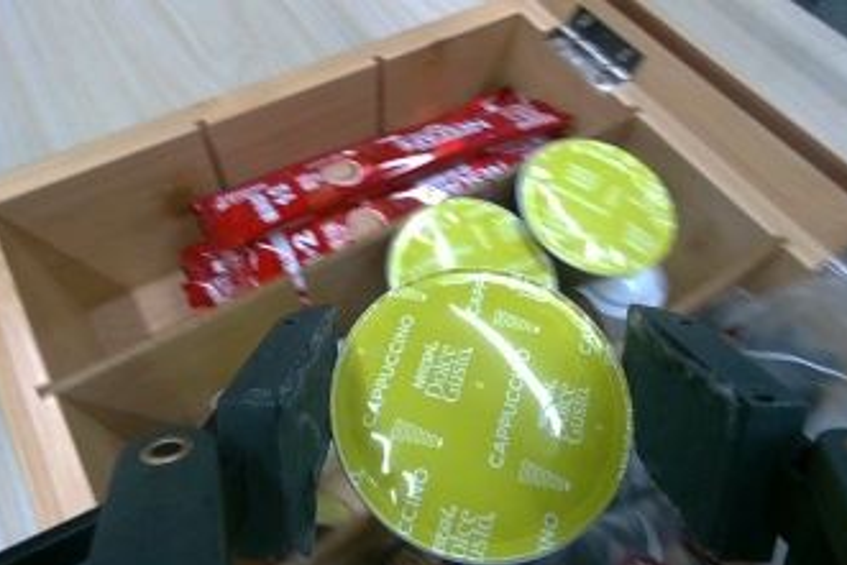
Prompt: Find the true width of the green-lidded capsule seen at column 479, row 415.
Response: 0.045m, roughly.

